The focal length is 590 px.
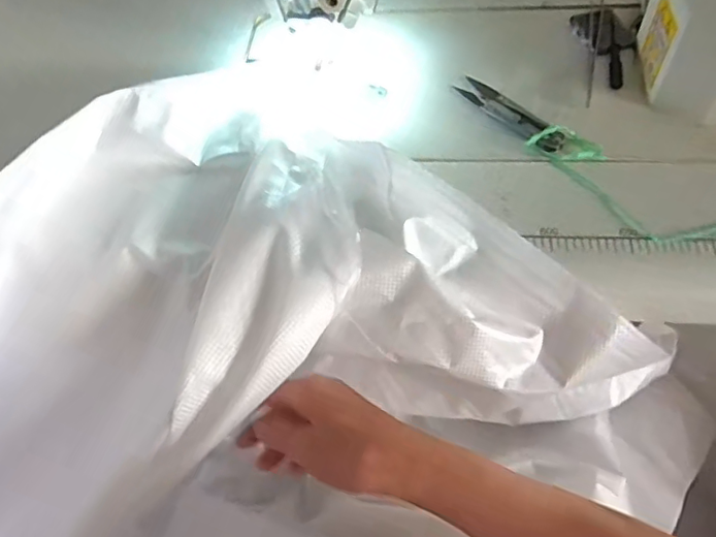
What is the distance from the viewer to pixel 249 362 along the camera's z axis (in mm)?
358

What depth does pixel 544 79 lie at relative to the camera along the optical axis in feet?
1.503

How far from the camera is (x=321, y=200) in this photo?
1.229ft

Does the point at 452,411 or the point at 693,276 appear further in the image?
the point at 452,411

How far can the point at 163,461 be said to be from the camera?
0.364 m

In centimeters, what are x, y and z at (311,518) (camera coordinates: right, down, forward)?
(-3.4, 18.2, 43.0)

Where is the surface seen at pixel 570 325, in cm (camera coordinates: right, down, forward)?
(13.5, 3.6, 37.7)

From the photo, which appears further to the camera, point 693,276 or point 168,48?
point 168,48

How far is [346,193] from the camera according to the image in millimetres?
389

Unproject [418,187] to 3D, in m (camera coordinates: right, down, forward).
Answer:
(0.038, -0.051, 0.374)

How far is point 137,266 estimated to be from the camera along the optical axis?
40.0cm

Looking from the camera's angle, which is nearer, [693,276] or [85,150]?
[693,276]

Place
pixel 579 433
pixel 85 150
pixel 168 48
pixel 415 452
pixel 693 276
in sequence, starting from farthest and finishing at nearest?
1. pixel 168 48
2. pixel 579 433
3. pixel 85 150
4. pixel 693 276
5. pixel 415 452

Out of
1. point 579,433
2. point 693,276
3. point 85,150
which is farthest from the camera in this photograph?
point 579,433

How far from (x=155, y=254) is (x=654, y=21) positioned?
39.1cm

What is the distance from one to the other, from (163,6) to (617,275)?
0.594m

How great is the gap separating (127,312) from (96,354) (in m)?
0.039

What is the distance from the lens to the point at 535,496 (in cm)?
30.9

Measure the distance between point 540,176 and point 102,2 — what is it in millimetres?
549

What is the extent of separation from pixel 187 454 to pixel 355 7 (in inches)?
12.21

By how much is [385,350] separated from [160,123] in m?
0.229

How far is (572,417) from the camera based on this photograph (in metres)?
0.540

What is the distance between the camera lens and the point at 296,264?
363 millimetres
